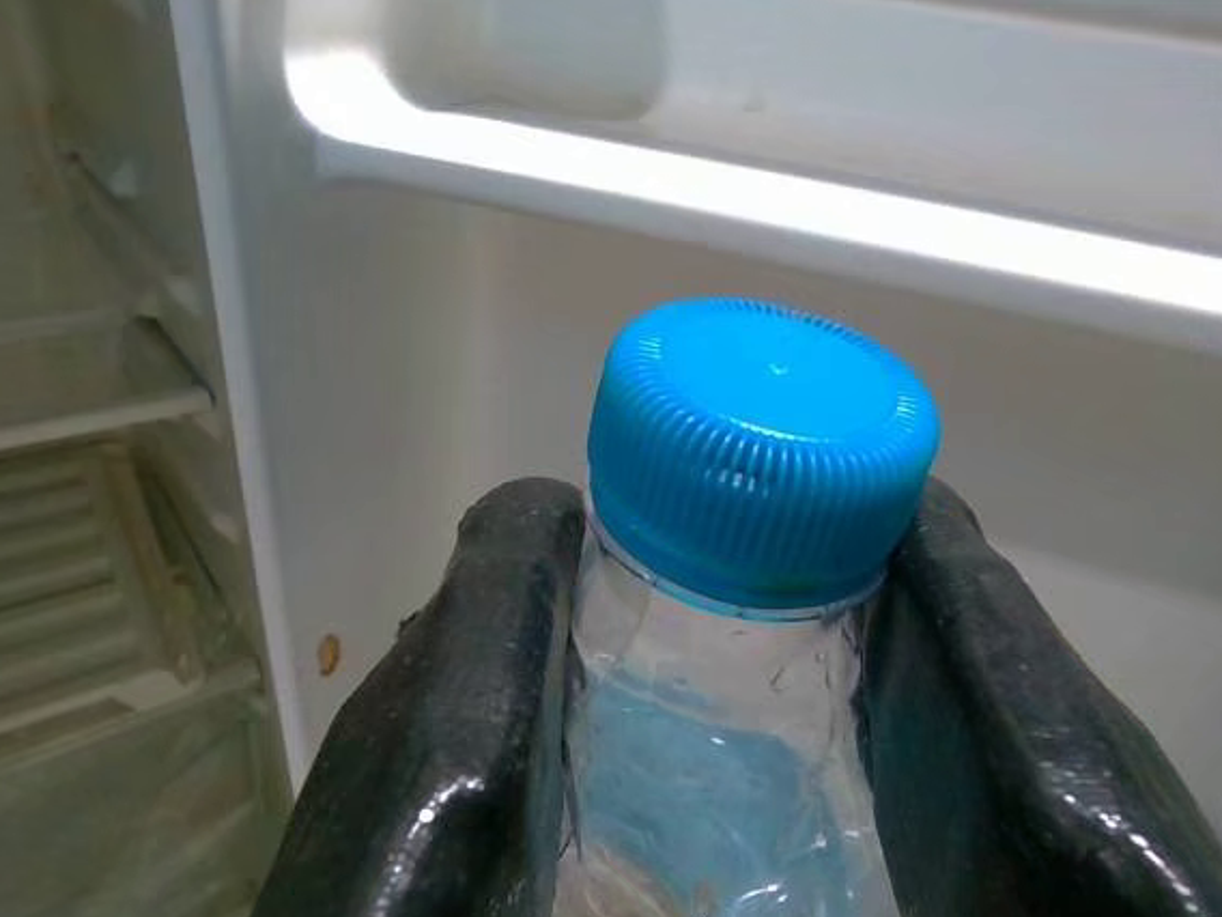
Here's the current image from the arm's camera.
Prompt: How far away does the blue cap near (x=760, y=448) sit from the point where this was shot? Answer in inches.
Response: Depth: 2.7 inches.

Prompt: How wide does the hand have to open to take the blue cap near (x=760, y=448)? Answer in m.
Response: 0.030 metres or so.

